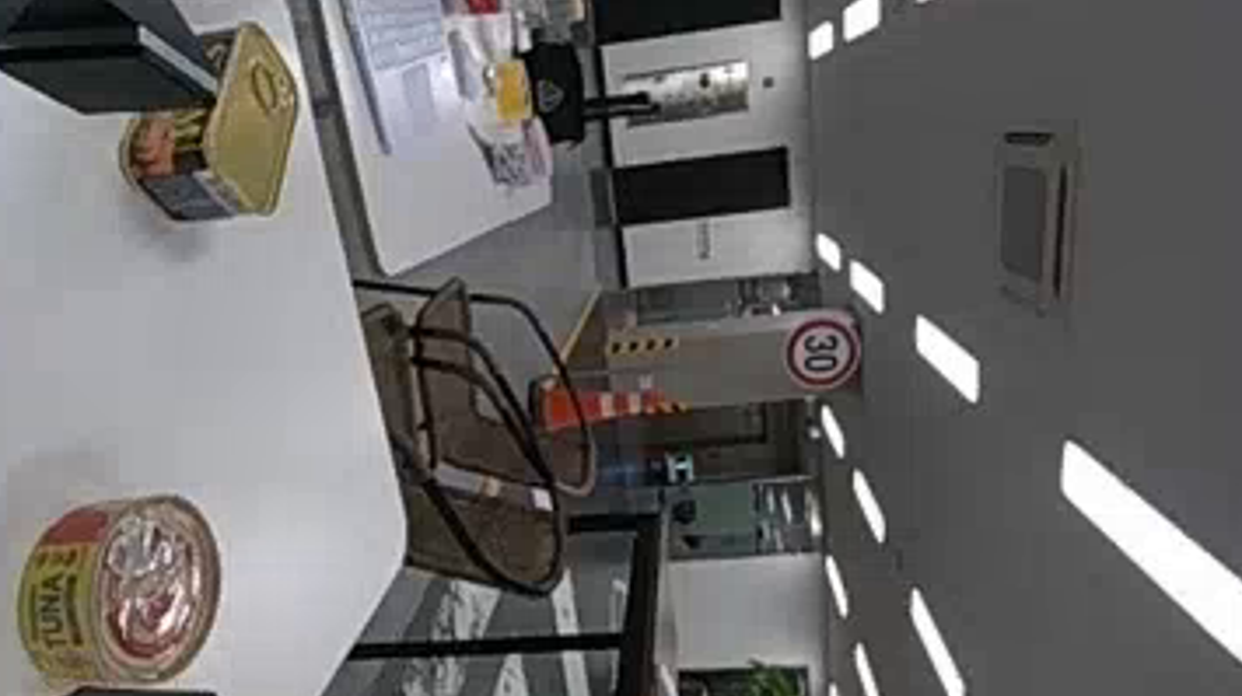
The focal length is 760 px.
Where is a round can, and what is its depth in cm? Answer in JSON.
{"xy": [120, 582], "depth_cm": 29.4}
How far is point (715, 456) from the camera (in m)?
9.27
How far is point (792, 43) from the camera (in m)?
7.97
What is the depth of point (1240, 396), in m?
2.34
